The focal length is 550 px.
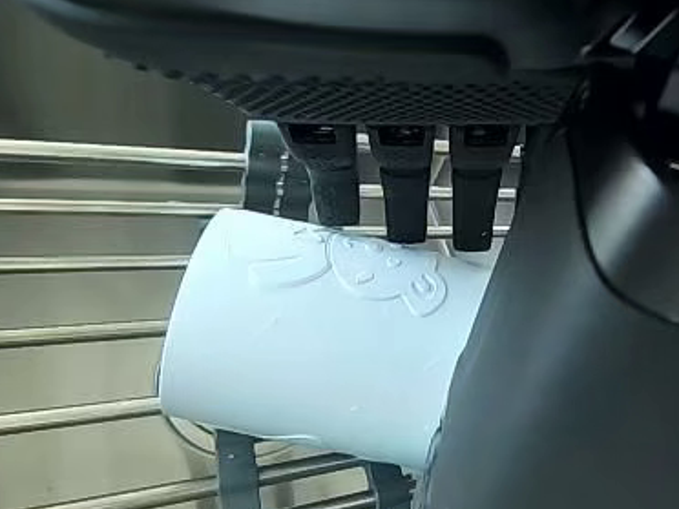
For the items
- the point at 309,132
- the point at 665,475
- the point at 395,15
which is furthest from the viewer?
the point at 309,132

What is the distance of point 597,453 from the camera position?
78 mm

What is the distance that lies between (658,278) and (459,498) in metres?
0.061

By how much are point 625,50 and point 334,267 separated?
10.9 cm

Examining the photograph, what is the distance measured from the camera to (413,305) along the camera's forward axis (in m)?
0.152

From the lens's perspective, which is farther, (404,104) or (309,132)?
(309,132)

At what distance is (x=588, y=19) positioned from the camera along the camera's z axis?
2.06 inches

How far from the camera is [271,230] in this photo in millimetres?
164

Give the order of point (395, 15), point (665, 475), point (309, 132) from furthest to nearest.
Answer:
1. point (309, 132)
2. point (665, 475)
3. point (395, 15)

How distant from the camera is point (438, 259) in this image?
0.161m

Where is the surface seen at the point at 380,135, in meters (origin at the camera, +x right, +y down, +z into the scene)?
(0.009, -0.026, 0.123)

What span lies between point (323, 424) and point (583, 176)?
0.372ft

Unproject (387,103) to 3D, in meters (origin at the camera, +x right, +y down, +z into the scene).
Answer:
(0.008, -0.024, 0.086)

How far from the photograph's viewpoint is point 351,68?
66 millimetres

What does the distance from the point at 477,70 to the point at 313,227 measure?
0.105 m

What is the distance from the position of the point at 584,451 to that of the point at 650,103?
52 mm

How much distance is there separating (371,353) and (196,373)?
0.165 feet

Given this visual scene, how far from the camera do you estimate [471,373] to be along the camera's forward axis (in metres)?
0.096

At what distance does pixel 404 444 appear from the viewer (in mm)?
159

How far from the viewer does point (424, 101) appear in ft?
0.272

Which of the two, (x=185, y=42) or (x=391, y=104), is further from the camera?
(x=391, y=104)

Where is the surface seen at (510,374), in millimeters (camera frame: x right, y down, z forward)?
(27, 19, 84)

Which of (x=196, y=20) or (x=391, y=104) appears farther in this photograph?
(x=391, y=104)
